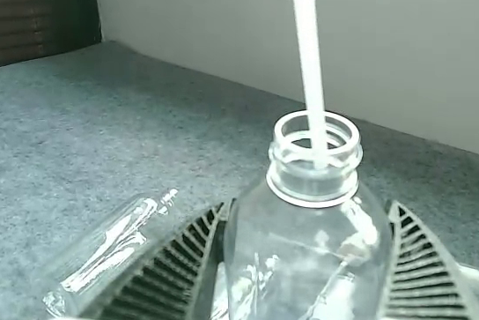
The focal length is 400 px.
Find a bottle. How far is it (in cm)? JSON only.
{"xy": [76, 276], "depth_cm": 26.0}
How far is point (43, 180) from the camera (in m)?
0.358
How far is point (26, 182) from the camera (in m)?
0.354
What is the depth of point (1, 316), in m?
0.236
